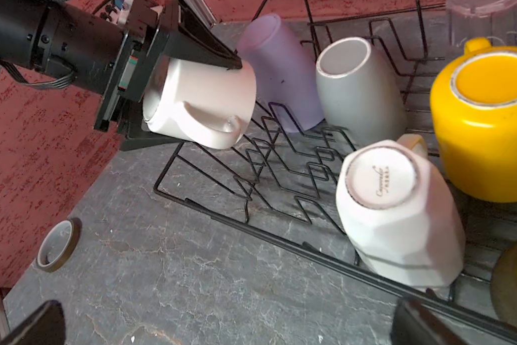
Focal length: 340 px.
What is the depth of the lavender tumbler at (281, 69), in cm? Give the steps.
Real size: about 14.3 cm
Edges: (258, 18), (309, 128)
Size in pixels = sqrt((309 - 258)^2 + (128 - 18)^2) = 121 px
Depth = focal length * real size / size in pixels = 340 * 14.3 / 121 = 40.2 cm
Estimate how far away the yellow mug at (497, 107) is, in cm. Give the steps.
Real size: about 11.4 cm
Edges: (477, 197), (511, 46)
Size in pixels = sqrt((511 - 477)^2 + (197 - 46)^2) = 155 px
Depth = focal length * real size / size in pixels = 340 * 11.4 / 155 = 25.0 cm
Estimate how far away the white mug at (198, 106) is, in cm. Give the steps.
Real size: about 6.2 cm
Edges: (197, 142), (201, 63)
Size in pixels = sqrt((201 - 197)^2 + (142 - 63)^2) = 79 px
Depth = focal length * real size / size in pixels = 340 * 6.2 / 79 = 26.7 cm
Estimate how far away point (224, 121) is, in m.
0.284
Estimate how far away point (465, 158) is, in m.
0.258
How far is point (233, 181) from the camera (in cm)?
49.6
